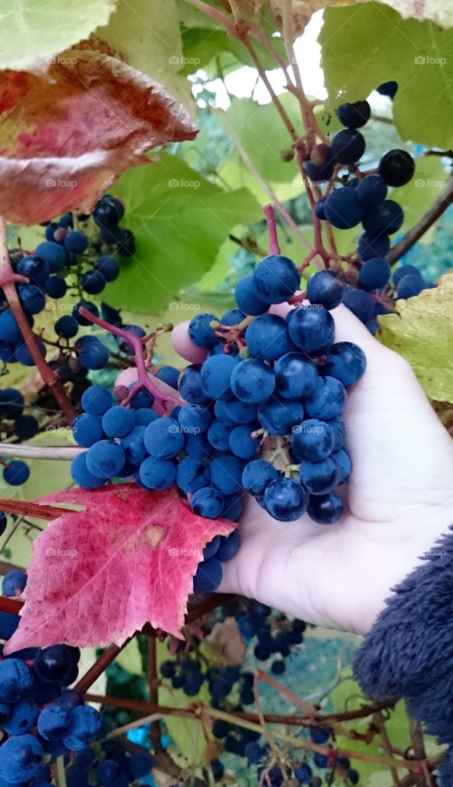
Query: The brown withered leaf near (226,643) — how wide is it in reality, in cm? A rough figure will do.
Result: 3
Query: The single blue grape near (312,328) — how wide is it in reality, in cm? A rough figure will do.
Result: 2
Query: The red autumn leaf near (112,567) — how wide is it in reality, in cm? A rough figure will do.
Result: 7
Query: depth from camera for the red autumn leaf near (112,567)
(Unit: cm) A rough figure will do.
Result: 32
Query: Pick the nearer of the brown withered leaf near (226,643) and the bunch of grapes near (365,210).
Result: bunch of grapes
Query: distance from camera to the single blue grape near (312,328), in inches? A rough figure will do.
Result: 12
